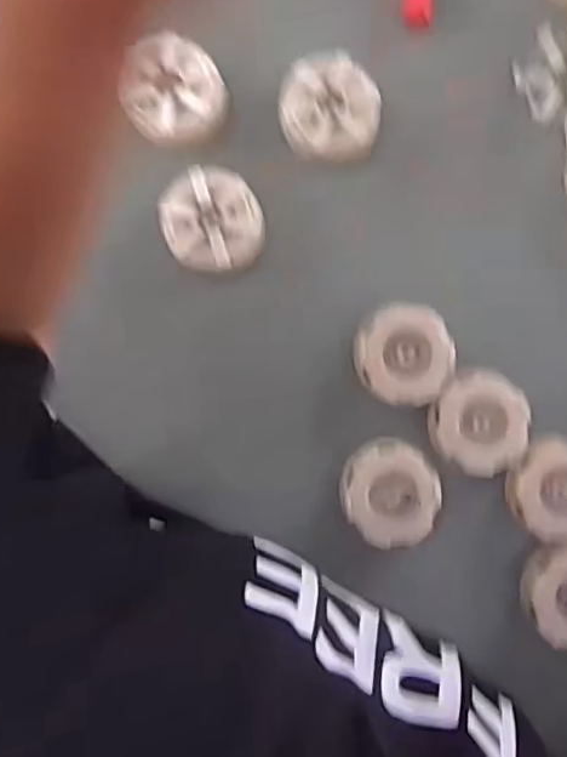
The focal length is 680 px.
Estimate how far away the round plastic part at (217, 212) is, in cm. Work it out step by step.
Endpoints: (210, 166), (210, 273)
Real span ≈ 7.0 cm
Apparent span = 273 - 166 = 107 px
Depth = focal length × real span / apparent span = 680 × 7.0 / 107 = 44.5 cm
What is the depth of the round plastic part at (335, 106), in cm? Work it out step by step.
Endpoints: (333, 50), (333, 162)
Real span ≈ 7.3 cm
Apparent span = 162 - 50 = 112 px
Depth = focal length × real span / apparent span = 680 × 7.3 / 112 = 44.3 cm
